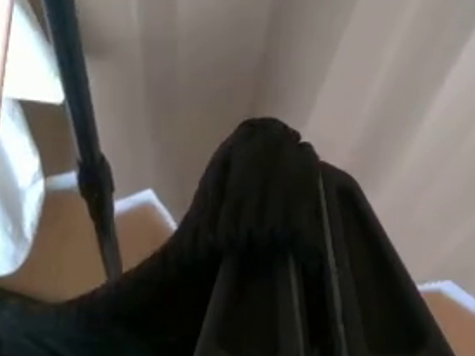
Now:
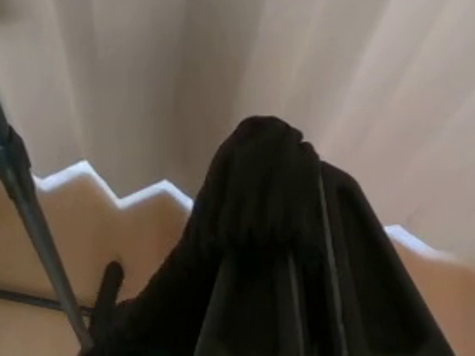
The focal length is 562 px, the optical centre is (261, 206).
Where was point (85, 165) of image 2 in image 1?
[149, 193]
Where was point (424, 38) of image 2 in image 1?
out of view
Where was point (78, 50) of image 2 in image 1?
[156, 89]
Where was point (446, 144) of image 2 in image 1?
out of view
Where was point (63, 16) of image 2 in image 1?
[145, 57]
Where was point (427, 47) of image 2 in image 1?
out of view
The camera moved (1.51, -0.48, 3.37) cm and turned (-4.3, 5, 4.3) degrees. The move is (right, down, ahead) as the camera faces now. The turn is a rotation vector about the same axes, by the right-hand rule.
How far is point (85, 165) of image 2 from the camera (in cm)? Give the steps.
Same point in image 1: (149, 193)
Lens distortion: small
Corrected for the turn = (149, 193) rotated by (4.3, -5, -4.3) degrees = (94, 160)
Disparity in x = 94 − 85 = 9 px, too small to triangulate
Estimated depth ≈ 139.5 cm
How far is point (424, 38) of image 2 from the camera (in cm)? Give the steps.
Same point in image 1: out of view, so can't triangulate
Estimated depth ≈ 82.5 cm
